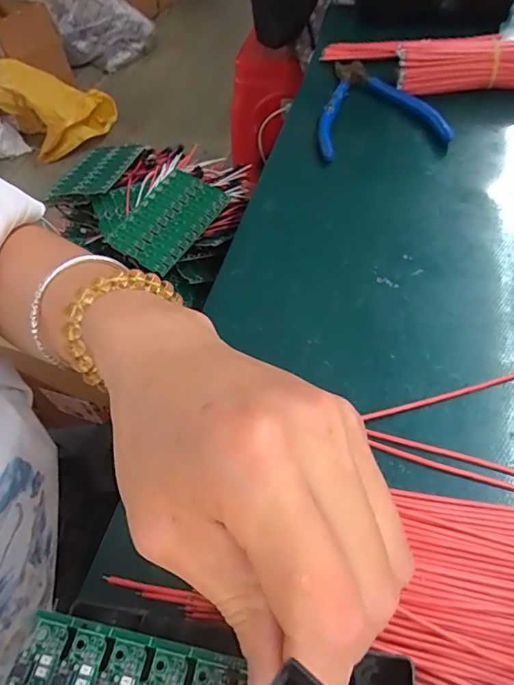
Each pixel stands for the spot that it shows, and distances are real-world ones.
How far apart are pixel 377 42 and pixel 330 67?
0.045 metres

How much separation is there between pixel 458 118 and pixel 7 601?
0.421 m

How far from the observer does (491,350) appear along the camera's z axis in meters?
0.244

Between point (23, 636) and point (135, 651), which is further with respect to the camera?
point (23, 636)

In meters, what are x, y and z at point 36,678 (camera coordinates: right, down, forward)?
(-0.071, 0.108, 0.152)

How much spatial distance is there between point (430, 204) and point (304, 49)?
3.078 ft

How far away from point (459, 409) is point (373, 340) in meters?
0.055

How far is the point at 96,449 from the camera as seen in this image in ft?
1.152

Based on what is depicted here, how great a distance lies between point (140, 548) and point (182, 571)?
1.3 cm

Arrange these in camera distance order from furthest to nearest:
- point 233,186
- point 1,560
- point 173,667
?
1. point 233,186
2. point 1,560
3. point 173,667

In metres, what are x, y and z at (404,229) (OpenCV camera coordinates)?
(0.094, -0.072, 0.302)

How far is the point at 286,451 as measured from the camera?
0.345 ft

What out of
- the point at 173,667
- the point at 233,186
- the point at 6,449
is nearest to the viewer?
the point at 173,667

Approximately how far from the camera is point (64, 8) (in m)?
2.288

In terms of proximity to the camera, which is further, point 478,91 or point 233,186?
point 233,186

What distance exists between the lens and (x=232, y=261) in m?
0.300

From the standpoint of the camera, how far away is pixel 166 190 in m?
0.603

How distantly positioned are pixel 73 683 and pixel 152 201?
53.5 cm

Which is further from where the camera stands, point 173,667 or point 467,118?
point 467,118

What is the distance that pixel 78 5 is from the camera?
7.377 feet

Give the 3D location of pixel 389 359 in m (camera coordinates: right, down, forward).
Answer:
(0.068, 0.009, 0.244)

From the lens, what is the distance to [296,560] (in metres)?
0.098

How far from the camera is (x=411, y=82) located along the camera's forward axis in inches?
15.05
